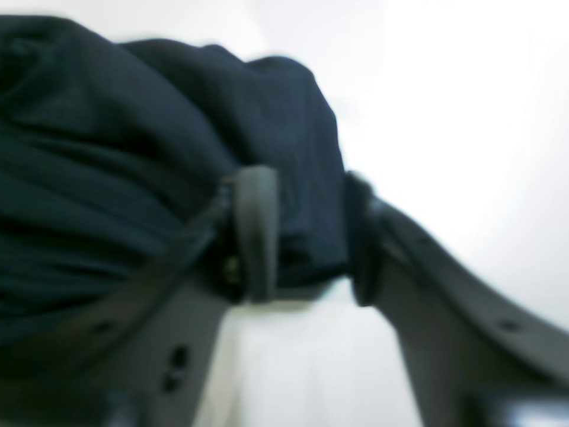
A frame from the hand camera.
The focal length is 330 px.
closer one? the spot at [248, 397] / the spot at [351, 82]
The spot at [248, 397]
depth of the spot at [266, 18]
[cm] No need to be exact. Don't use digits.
Twenty-five centimetres
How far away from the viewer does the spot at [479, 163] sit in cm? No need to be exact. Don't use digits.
Twenty-two centimetres
